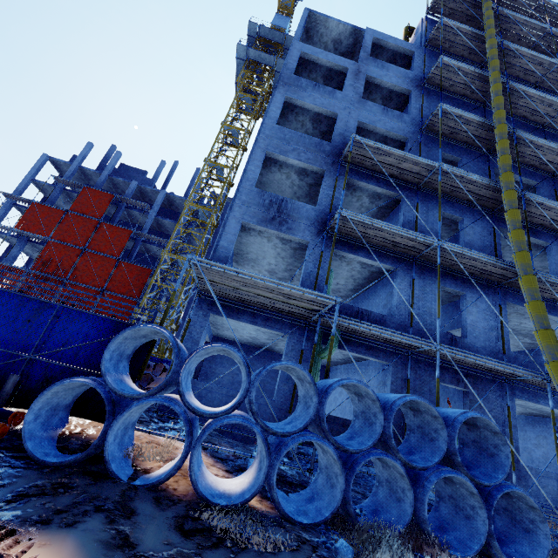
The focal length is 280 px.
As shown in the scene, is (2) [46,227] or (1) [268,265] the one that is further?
(2) [46,227]

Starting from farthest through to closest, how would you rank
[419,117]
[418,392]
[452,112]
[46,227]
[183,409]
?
[46,227], [419,117], [452,112], [418,392], [183,409]

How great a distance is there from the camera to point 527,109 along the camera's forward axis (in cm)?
1653

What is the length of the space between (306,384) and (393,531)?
2453 mm

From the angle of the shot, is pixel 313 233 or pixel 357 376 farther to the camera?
pixel 357 376

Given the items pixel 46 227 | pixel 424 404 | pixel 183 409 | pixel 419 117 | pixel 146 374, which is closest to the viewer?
pixel 183 409

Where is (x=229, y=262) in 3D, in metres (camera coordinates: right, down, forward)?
(-2.64, -0.86, 14.96)

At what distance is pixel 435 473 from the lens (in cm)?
478

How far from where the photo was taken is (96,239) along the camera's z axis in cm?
3247

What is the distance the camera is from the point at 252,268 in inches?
654

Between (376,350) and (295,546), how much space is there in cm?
779

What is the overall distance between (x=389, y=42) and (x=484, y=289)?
16777mm

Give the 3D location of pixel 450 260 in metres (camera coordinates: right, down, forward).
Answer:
(7.05, -0.77, 11.48)

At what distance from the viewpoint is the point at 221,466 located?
572 centimetres

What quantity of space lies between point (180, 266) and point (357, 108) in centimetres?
1753

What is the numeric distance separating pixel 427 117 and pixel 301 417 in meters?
17.8

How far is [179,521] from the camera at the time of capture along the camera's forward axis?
3.51m

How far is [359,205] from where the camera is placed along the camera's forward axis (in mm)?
15438

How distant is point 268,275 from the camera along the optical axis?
55.7 feet

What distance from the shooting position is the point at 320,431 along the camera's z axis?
4953 mm

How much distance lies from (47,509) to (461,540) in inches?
242

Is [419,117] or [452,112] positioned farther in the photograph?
[419,117]

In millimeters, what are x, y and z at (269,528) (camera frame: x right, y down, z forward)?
(-122, 3331, 3721)
